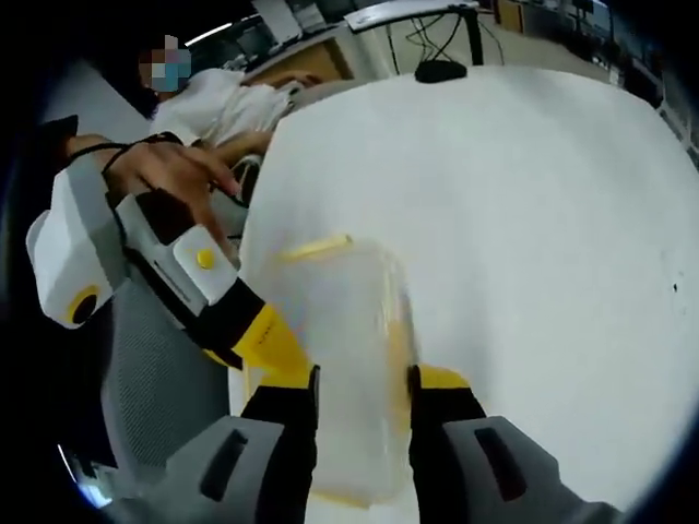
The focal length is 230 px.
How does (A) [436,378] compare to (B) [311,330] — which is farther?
(B) [311,330]

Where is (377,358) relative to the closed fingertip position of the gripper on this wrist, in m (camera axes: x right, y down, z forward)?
(0.004, 0.024, 0.058)

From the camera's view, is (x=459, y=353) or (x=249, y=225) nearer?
(x=459, y=353)

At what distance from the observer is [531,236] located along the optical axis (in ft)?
0.56

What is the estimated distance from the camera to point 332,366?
0.20 metres

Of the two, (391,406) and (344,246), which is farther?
(344,246)

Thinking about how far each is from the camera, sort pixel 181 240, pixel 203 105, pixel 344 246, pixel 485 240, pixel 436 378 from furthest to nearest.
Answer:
1. pixel 203 105
2. pixel 344 246
3. pixel 485 240
4. pixel 436 378
5. pixel 181 240

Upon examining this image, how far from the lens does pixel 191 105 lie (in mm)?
472

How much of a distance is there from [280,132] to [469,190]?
0.39 meters

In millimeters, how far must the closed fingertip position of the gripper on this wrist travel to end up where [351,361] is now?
74

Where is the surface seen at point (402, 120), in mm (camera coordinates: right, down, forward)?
(63, -210, 283)

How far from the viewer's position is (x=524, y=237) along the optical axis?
0.17 m

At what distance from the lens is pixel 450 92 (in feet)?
0.91

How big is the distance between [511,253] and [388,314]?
124 mm

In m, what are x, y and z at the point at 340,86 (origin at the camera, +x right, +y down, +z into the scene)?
(-0.066, -0.626, 0.631)

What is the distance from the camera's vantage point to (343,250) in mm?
237

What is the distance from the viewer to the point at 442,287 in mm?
187

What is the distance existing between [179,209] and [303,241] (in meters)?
0.18

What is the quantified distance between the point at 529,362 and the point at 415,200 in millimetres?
188

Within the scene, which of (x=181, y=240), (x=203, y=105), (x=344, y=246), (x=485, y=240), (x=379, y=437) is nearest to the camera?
(x=181, y=240)

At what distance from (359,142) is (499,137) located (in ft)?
0.63

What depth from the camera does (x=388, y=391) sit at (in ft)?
0.56

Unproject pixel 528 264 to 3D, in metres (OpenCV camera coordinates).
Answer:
(0.148, -0.001, 0.164)

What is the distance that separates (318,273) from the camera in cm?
23.8

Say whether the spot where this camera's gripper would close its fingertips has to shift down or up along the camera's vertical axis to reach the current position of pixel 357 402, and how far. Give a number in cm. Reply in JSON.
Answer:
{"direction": "down", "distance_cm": 6.4}

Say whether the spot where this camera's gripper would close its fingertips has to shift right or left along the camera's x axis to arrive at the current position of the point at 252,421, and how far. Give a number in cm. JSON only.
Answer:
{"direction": "left", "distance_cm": 4.5}

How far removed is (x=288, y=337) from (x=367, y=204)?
180mm
